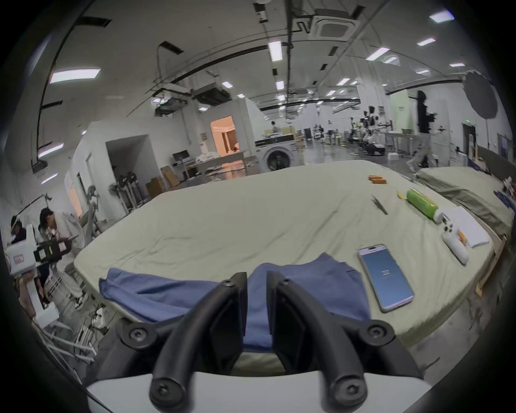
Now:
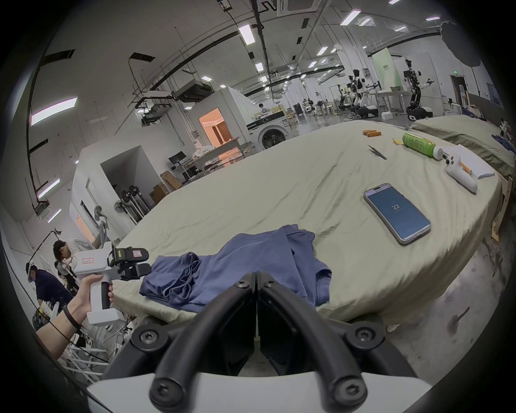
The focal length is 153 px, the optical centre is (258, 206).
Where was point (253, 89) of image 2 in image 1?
[269, 105]
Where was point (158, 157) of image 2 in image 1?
[162, 150]
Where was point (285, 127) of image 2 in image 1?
[292, 151]
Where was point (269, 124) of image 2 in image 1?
[277, 145]
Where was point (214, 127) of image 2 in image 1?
[224, 133]
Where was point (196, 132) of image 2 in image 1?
[205, 135]
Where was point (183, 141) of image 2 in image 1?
[190, 140]
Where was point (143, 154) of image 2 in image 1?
[149, 144]
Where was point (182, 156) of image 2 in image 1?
[186, 155]
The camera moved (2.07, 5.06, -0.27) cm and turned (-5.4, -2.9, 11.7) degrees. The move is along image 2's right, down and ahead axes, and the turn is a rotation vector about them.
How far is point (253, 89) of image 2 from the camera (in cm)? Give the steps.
Same point in image 1: (269, 105)
Lens distortion: too large to triangulate
Depth ≈ 664.7 cm
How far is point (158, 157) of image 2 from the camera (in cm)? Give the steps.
Same point in image 1: (162, 150)
Lens distortion: too large to triangulate
Depth ≈ 510.2 cm
